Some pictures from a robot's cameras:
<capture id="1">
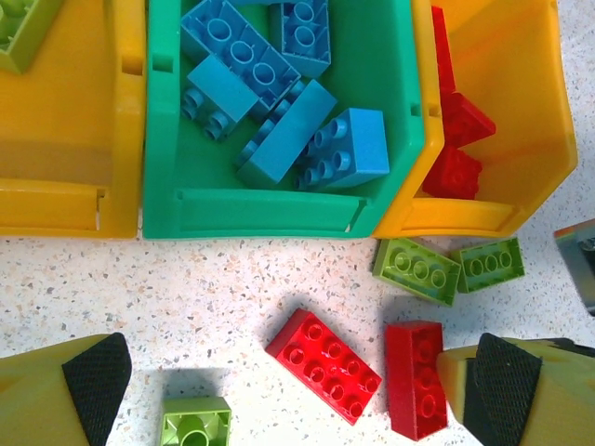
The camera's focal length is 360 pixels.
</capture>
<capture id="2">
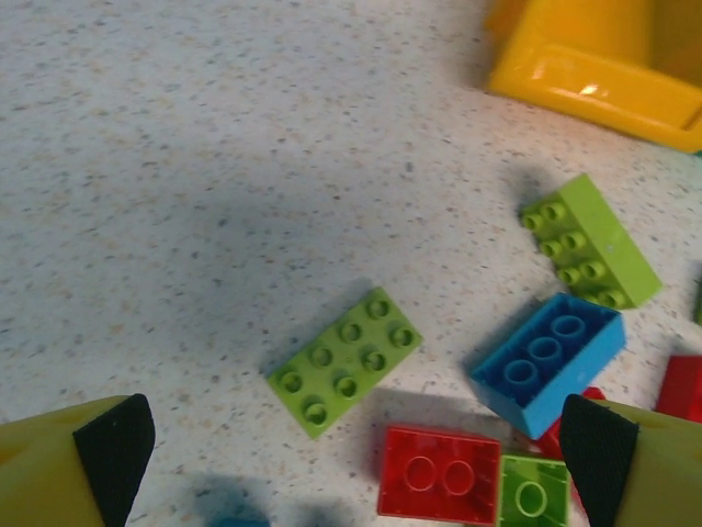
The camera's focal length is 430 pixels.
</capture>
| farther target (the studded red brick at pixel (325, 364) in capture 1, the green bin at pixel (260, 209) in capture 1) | the studded red brick |
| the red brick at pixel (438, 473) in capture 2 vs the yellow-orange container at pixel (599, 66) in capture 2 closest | the red brick |
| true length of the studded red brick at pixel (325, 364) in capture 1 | 2.6 inches |
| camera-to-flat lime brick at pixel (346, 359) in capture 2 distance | 7.1 inches |
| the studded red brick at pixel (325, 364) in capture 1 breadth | 1.2 inches |
